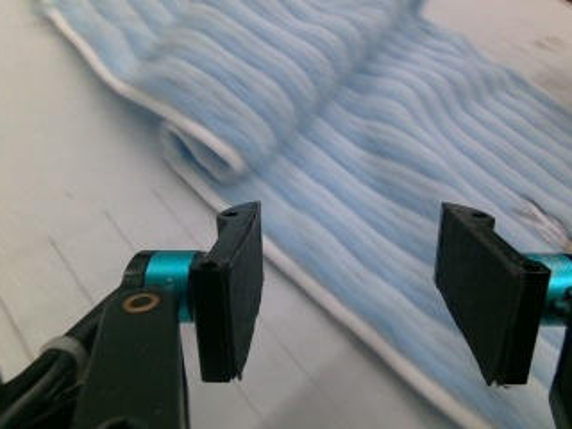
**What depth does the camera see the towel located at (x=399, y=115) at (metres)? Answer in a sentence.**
Relative to the camera, the towel located at (x=399, y=115) sits at a depth of 0.227 m.

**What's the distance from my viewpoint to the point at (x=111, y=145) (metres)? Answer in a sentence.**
The point at (x=111, y=145) appears at a camera distance of 0.172 m.

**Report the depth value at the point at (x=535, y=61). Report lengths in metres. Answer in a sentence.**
The depth of the point at (x=535, y=61) is 0.321 m.

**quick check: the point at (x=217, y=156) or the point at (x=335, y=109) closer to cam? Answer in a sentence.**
Between the point at (x=335, y=109) and the point at (x=217, y=156), the nearer to the camera turns out to be the point at (x=217, y=156).

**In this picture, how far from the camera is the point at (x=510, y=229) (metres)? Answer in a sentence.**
The camera depth at the point at (x=510, y=229) is 0.186 m.

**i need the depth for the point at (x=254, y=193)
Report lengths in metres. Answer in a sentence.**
In this image, the depth of the point at (x=254, y=193) is roughly 0.168 m.

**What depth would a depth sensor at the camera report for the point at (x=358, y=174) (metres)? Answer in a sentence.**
From the viewpoint of this photo, the point at (x=358, y=174) is 0.188 m away.

